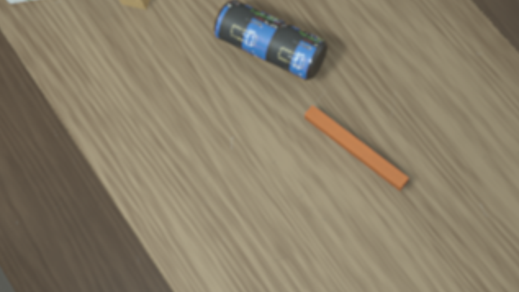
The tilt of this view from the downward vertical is 18 degrees.
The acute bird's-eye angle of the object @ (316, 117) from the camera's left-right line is 40 degrees.
